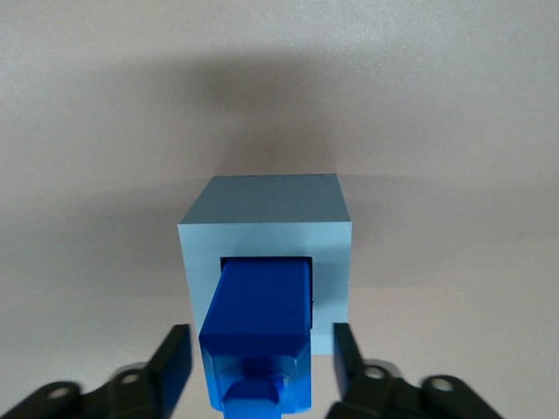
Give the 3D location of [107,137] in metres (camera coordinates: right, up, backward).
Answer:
(-0.122, 0.051, -0.248)

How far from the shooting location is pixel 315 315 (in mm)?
202

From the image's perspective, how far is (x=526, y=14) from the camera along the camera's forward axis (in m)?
0.205

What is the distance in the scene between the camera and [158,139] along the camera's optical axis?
247mm

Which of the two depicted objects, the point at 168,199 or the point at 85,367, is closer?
the point at 168,199

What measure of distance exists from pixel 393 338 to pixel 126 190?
0.255 m

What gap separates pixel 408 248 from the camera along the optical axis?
271mm

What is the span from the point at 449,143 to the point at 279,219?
0.139m

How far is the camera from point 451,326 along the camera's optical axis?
0.980 ft

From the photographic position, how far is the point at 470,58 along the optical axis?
8.51 inches

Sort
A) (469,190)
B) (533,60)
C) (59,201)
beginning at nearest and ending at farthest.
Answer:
1. (533,60)
2. (469,190)
3. (59,201)

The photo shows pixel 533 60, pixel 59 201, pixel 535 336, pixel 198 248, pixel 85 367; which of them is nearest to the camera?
pixel 198 248

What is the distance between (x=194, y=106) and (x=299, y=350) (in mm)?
173

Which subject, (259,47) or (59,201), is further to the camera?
(59,201)

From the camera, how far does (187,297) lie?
0.300 meters

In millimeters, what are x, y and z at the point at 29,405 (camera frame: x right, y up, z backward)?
(-66, -52, -93)

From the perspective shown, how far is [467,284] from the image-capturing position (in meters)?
0.281

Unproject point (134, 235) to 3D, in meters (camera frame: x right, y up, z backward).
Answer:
(-0.115, -0.020, -0.279)

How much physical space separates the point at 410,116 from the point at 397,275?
126 millimetres

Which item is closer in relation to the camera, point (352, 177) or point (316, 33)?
point (316, 33)

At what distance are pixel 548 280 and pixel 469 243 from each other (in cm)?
7.8

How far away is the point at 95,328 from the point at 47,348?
5.9 cm

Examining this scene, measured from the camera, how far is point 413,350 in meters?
0.311
